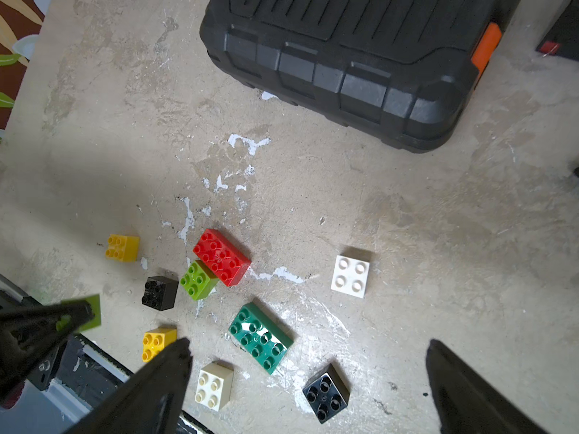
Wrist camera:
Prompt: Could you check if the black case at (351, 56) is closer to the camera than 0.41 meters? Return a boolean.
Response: true

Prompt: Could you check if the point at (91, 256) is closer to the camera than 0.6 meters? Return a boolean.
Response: true

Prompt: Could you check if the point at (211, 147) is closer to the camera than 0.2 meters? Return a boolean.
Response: false

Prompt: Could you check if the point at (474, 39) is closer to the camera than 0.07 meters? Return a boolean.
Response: false

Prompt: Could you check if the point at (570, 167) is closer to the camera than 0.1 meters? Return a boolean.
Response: false

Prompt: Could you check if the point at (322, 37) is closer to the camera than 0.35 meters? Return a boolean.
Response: true

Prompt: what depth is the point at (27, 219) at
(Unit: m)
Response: 0.453

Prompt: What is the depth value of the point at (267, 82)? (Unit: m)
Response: 0.256

